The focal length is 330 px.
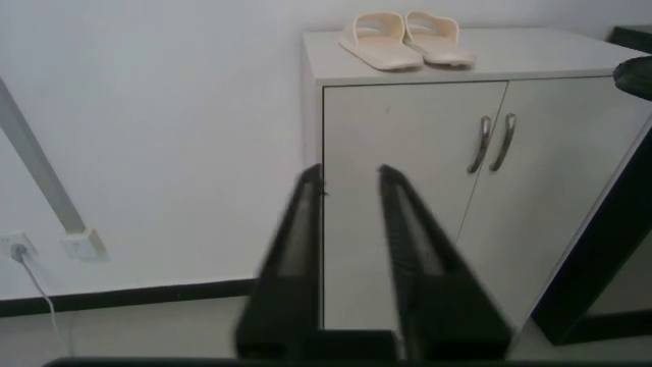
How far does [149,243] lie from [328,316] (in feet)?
1.801

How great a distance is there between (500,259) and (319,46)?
57.6 cm

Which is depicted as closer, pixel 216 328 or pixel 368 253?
pixel 368 253

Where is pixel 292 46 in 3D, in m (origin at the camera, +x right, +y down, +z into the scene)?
(-0.064, -0.294, 0.688)

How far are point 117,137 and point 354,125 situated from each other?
1.907 ft

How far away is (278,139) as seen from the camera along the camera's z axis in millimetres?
798

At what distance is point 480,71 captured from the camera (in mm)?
455

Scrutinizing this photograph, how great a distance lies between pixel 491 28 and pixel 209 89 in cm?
64.3

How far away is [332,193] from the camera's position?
52.7 centimetres

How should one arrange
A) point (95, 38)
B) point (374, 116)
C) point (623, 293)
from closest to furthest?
point (374, 116) < point (95, 38) < point (623, 293)

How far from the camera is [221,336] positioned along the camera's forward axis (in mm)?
992

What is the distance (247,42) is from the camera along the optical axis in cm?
67.4

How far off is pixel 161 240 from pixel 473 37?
92.0 cm

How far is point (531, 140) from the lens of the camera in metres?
0.532

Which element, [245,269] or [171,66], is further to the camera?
[245,269]

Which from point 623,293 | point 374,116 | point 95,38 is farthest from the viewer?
point 623,293

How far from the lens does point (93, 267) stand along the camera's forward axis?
94.8 centimetres

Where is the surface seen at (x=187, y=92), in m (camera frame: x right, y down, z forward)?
(-0.293, -0.205, 0.711)

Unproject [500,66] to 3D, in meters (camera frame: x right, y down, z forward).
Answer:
(0.261, -0.178, 0.481)

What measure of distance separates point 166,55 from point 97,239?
55.4 centimetres

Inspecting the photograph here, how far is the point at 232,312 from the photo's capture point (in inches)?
41.09

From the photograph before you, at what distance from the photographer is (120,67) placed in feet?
2.182

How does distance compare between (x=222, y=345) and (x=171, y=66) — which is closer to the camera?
(x=171, y=66)
